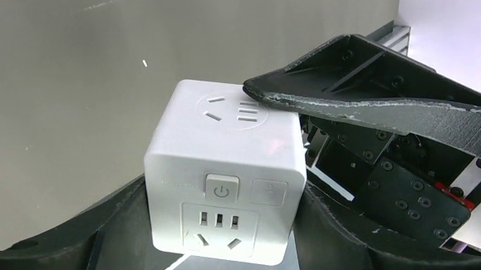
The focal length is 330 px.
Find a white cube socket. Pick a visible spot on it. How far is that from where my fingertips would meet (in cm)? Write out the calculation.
Where the fingertips would meet: at (221, 183), depth ≈ 14.9 cm
White cube socket: at (225, 161), depth ≈ 11.6 cm
Forward = object depth − fingertip depth = 11.6 − 14.9 = -3.3 cm
Right of the fingertips ≈ 0.1 cm
Down from the fingertips ≈ -1.2 cm
Distance = √(forward² + right² + down²) = √((-3.3)² + 0.1² + (-1.2)²) = 3.5 cm
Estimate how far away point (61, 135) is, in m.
0.304
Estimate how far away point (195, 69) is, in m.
0.377
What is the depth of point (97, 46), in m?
0.298
